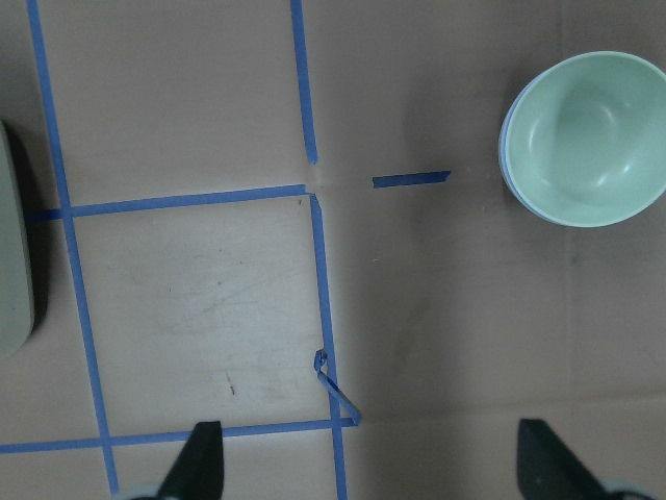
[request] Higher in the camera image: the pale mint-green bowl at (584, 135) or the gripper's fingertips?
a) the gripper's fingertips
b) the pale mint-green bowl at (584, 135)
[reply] b
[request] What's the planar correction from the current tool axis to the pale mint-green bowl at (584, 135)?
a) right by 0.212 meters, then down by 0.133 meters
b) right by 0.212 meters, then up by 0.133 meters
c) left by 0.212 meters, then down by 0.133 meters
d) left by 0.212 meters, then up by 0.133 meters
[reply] b
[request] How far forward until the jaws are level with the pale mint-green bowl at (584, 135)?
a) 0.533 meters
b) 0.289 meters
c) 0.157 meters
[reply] b
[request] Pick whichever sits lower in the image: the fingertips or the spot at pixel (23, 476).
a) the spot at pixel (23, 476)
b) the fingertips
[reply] a
